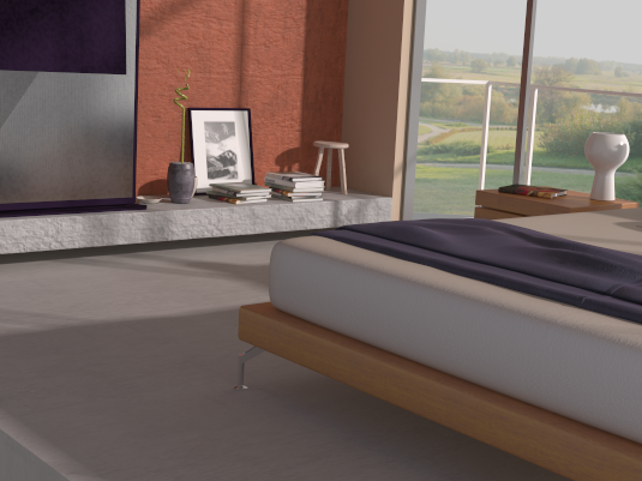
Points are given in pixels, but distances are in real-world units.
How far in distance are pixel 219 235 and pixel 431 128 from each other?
18006 mm

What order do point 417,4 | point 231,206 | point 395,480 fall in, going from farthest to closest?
1. point 417,4
2. point 231,206
3. point 395,480

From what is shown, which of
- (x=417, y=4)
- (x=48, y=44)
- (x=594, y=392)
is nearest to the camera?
(x=594, y=392)

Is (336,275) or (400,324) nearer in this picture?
(400,324)

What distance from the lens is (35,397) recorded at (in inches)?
147

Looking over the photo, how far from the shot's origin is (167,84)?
6688 millimetres

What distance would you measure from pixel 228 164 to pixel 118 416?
3552 mm

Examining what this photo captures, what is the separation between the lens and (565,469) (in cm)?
272

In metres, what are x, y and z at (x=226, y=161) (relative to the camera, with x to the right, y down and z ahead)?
(-0.61, -0.51, 6.96)

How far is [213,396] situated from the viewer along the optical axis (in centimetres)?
382

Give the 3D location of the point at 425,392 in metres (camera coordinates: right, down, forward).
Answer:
(0.31, 0.45, 3.12)

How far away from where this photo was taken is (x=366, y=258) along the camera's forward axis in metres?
3.51

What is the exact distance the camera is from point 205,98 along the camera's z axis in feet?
22.5

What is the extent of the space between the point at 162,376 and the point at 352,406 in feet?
2.46

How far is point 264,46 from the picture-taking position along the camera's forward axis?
23.2 feet

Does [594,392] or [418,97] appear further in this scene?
[418,97]

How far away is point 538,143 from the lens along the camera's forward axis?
78.6 feet

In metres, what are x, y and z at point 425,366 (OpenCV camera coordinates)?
(0.32, 0.38, 3.22)

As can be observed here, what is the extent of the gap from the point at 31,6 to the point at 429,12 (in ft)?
61.4

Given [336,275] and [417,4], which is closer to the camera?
[336,275]

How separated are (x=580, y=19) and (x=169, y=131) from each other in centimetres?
1850

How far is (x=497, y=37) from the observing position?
77.3ft

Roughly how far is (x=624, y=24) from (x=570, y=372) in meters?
22.2
